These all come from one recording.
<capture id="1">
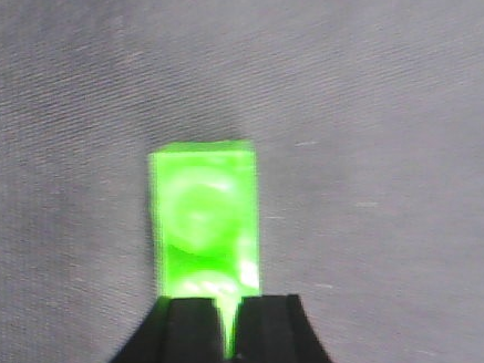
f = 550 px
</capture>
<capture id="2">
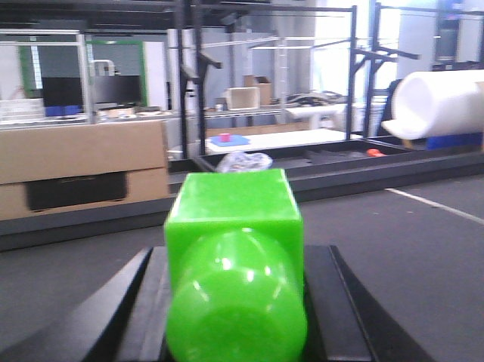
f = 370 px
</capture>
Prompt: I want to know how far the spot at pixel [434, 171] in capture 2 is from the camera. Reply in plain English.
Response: The spot at pixel [434, 171] in capture 2 is at a depth of 136.7 centimeters.

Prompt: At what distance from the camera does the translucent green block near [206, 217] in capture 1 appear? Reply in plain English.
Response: The distance between the lens and the translucent green block near [206, 217] in capture 1 is 18.2 centimeters.

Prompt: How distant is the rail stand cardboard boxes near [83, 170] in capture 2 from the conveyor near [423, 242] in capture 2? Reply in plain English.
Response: A string stretched from the conveyor near [423, 242] in capture 2 to the rail stand cardboard boxes near [83, 170] in capture 2 would measure 82.2 centimeters.

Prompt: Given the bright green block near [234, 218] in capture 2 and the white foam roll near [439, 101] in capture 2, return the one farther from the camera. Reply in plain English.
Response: Of the two, the bright green block near [234, 218] in capture 2 and the white foam roll near [439, 101] in capture 2, the farther is the white foam roll.

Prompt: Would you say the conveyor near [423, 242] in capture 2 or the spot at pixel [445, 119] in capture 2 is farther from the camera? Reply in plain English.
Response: In terms of distance to the camera, between the conveyor near [423, 242] in capture 2 and the spot at pixel [445, 119] in capture 2 the larger belongs to the spot at pixel [445, 119] in capture 2.

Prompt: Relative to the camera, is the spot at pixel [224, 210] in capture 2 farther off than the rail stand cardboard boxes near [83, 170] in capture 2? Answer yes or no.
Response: no

